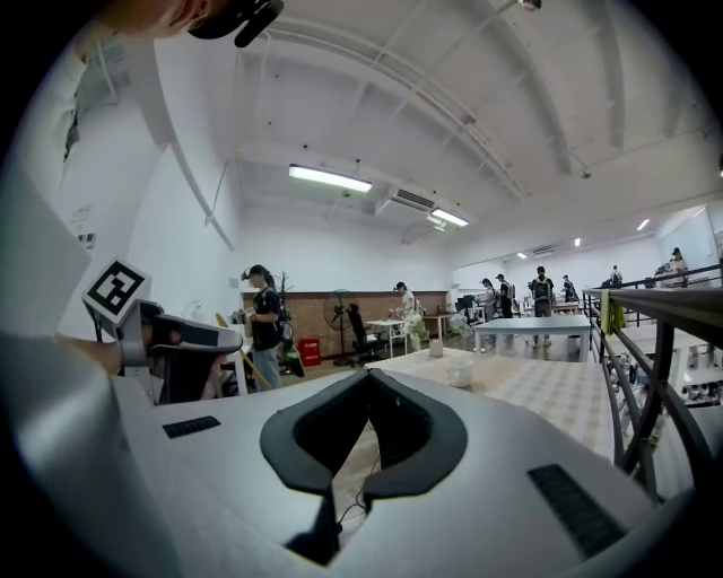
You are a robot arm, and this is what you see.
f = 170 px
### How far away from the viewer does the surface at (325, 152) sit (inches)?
About 83.3in.

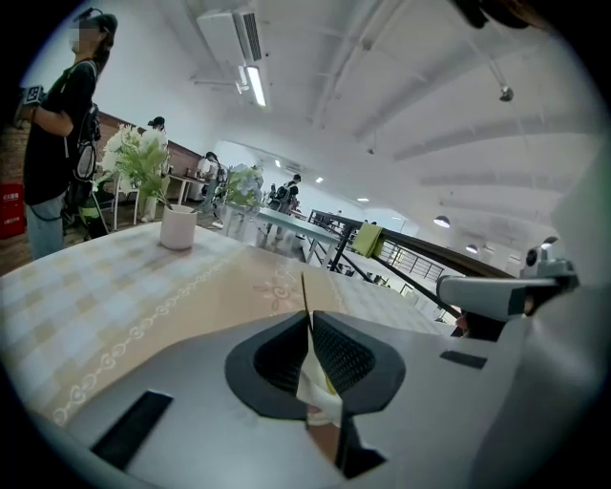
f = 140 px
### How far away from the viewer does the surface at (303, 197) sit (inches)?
About 191.9in.

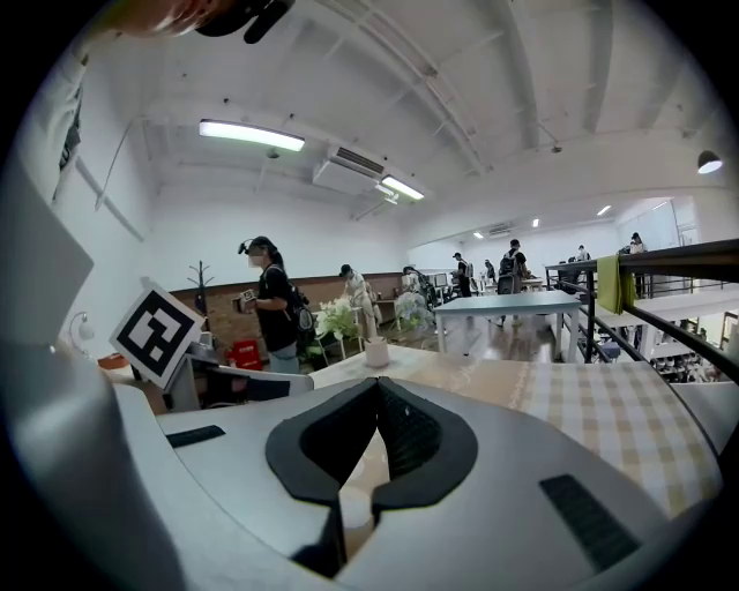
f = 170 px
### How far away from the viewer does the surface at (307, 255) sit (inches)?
About 121.1in.

